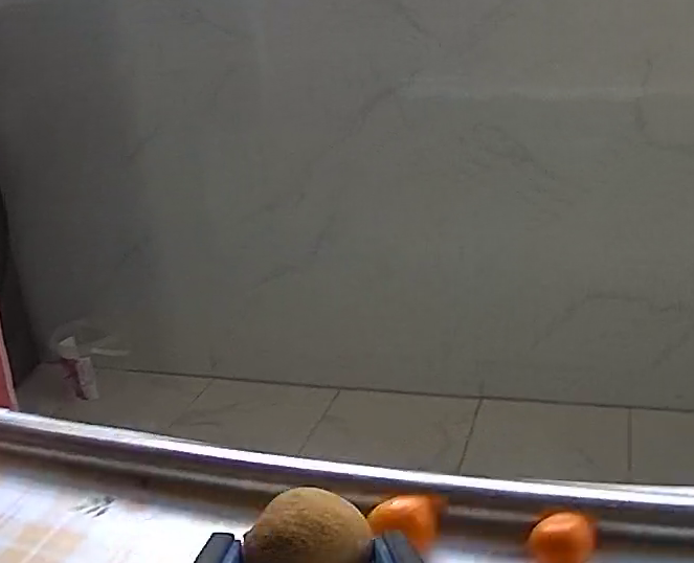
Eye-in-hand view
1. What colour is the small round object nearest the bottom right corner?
It is orange.
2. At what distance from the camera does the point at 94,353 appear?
1.7 m from the camera.
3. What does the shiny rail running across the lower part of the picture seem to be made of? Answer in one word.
Metal
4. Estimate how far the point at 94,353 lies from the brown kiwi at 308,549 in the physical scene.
My estimate is 1.7 m.
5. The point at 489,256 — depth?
Around 1.4 m.
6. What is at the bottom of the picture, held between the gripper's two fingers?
A round, fuzzy fruit, likely a kiwi
